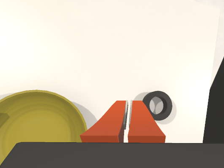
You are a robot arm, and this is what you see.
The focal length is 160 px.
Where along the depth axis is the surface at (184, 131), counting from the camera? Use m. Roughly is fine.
It's about 0.27 m away.
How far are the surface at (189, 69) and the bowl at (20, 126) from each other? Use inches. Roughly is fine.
Estimated: 12 in.
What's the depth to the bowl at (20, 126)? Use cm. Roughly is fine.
Close to 26 cm.
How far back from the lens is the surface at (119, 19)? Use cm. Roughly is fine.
It's 29 cm away.
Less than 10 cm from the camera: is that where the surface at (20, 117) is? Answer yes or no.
No
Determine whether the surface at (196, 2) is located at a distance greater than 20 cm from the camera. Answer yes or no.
Yes
